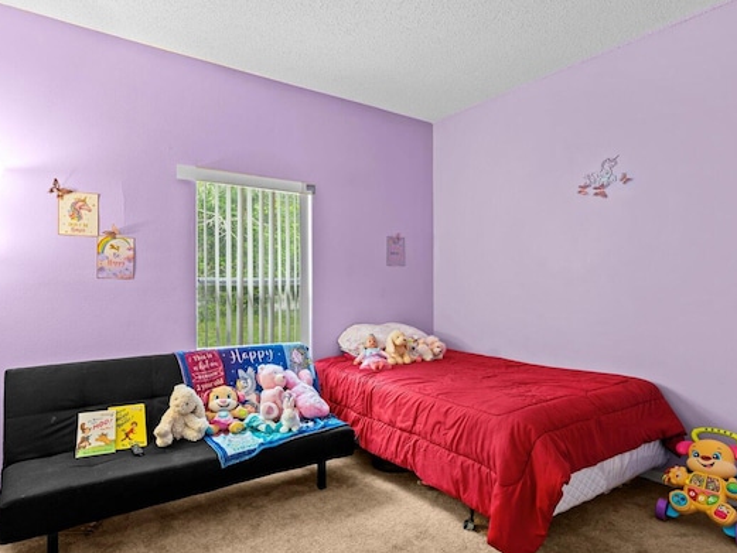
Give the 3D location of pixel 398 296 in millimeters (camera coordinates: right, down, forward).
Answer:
(263, 184, 4261)

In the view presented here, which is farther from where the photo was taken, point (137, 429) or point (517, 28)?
point (517, 28)

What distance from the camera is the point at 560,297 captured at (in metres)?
3.54

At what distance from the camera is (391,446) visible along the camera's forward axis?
2741 millimetres

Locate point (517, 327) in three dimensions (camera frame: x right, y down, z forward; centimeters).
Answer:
(120, 42, 383)

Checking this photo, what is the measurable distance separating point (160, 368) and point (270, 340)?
0.94m

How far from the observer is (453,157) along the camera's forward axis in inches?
172

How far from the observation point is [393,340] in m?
3.50

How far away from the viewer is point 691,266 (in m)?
2.87

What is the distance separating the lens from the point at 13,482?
1897mm

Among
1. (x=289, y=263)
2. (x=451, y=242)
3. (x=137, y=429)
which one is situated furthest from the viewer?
(x=451, y=242)

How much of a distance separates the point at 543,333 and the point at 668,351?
849 mm

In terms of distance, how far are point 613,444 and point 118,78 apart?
3.56m

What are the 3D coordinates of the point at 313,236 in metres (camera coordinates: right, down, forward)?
(-0.45, -0.32, 3.71)

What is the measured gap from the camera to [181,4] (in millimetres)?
2530

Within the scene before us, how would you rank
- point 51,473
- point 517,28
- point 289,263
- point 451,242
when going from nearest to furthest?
point 51,473 → point 517,28 → point 289,263 → point 451,242

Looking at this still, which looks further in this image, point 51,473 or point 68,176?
point 68,176

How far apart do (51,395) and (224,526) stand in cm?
114

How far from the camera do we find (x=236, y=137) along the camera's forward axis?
10.9ft

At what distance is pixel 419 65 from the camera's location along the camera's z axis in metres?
3.36

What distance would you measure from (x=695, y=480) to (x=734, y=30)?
2475 mm

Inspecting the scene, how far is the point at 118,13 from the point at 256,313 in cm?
205
